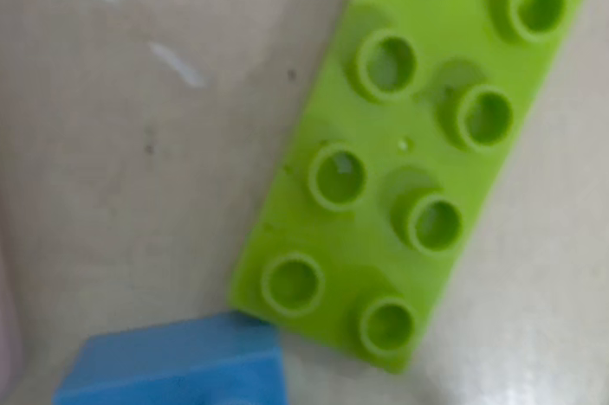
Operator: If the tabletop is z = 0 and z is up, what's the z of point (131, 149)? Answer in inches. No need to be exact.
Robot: 0 inches.
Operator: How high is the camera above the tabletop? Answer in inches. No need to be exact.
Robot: 4 inches.
